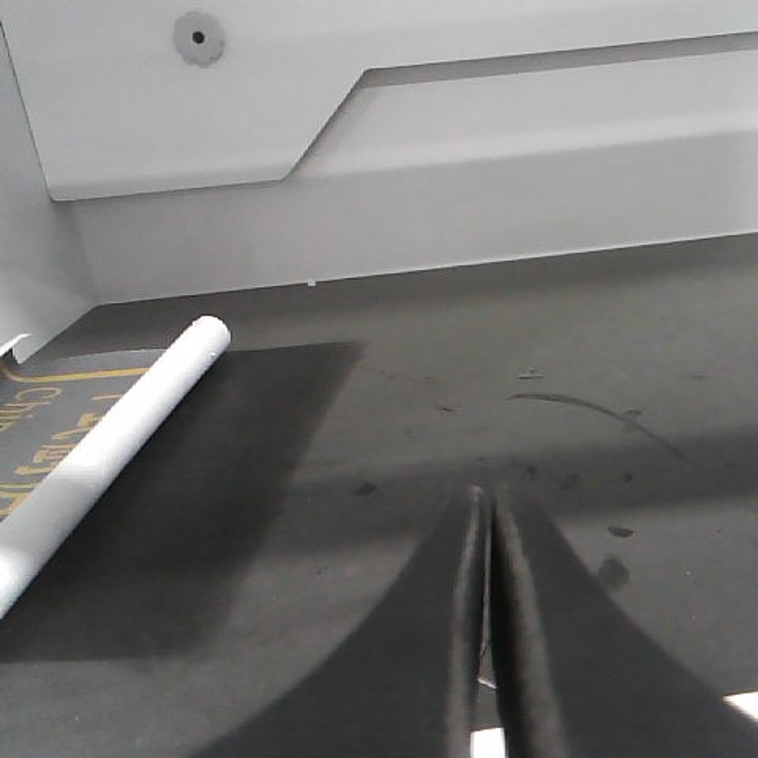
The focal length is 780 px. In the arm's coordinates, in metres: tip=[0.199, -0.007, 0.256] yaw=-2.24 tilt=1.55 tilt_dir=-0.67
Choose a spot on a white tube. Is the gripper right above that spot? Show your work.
White tube: pixel (54, 509)
Going straight down, the gripper lands: below the image
Error right in the image ≈ -0.252 m
Error up in the image ≈ 0.275 m
Image right, in the arm's axes = (cos(yaw), sin(yaw)) = (cos(-2.24), sin(-2.24)) = (-0.620, -0.784)
Image up, in the arm's axes = (-sin(yaw), cos(yaw)) = (0.784, -0.620)
Move = error right · image right + error up · image up = -0.252 · (-0.620, -0.784) + 0.275 · (0.784, -0.620) = (0.372, 0.027) m
Target = tip + move = (0.199, -0.007) + (0.372, 0.027) = (0.571, 0.020) m
Distance to move = √(0.372² + 0.027²) = 0.373 m
Lined up (within 0.02 m)? 0.373 ≥ 0.02, so no
